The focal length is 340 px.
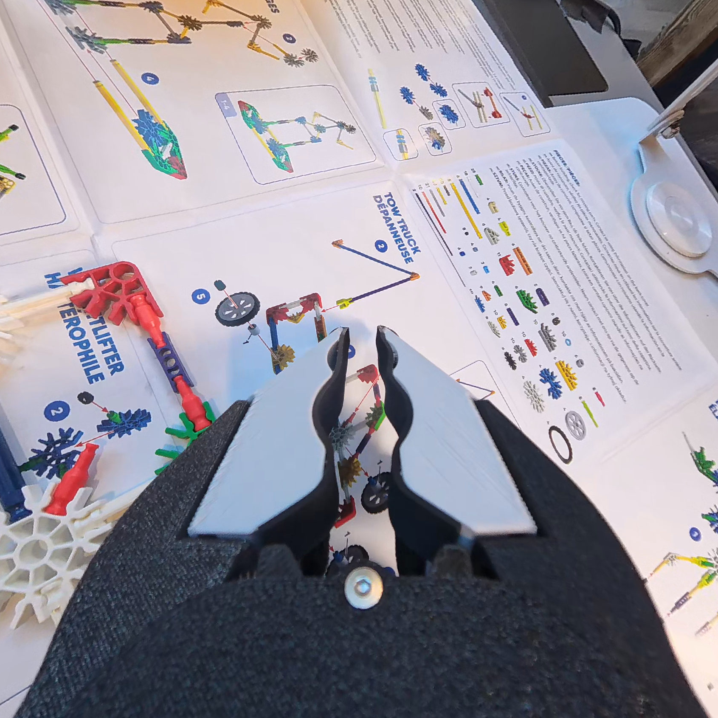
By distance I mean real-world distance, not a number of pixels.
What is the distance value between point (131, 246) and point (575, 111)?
0.313m

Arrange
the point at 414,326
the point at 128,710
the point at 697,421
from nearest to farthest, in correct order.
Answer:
the point at 128,710 < the point at 414,326 < the point at 697,421

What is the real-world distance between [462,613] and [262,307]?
0.129 meters

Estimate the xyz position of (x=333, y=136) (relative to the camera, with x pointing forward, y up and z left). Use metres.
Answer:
(0.185, 0.117, 0.013)

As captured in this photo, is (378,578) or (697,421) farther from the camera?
(697,421)

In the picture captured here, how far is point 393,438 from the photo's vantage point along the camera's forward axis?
148 mm

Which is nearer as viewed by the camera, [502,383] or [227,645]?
[227,645]

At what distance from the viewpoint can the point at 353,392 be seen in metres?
0.149

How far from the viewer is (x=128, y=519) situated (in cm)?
6.5

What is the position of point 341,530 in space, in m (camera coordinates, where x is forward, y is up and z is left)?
(0.132, -0.067, 0.007)

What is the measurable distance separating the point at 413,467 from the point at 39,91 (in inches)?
8.17

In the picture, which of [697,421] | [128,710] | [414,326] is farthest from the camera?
[697,421]

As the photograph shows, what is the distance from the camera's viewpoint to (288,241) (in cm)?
16.0

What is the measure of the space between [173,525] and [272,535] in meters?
0.019

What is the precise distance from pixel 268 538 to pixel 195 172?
0.523ft

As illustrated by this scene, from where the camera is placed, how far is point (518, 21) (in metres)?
0.272

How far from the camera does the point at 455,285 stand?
0.593 ft

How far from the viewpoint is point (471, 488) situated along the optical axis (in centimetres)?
7.0

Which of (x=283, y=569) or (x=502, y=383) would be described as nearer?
(x=283, y=569)

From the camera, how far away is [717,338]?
0.232 metres

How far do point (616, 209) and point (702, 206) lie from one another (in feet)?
0.320

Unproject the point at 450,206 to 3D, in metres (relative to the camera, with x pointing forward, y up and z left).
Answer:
(0.197, 0.087, -0.053)

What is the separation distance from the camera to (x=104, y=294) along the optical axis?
0.416ft
